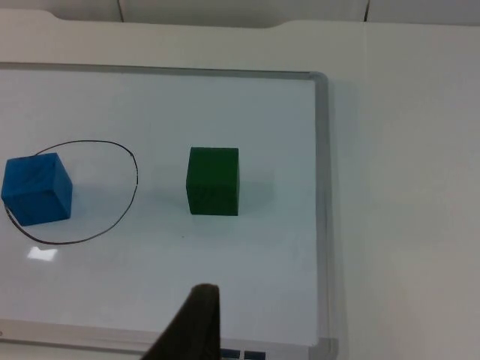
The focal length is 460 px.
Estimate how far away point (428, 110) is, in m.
0.561
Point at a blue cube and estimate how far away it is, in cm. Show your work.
Position in the image: (37, 189)
Edges: (31, 156), (42, 223)
Apparent size = √((42 − 31)² + (223 − 156)²) = 68 px
Actual size ≈ 6.7 cm
Depth = focal length × actual size ÷ apparent size = 460 × 6.7 ÷ 68 = 45.3 cm
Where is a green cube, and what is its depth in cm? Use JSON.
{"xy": [213, 181], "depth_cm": 43.0}
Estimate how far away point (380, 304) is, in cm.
40.4
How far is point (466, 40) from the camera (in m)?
0.649
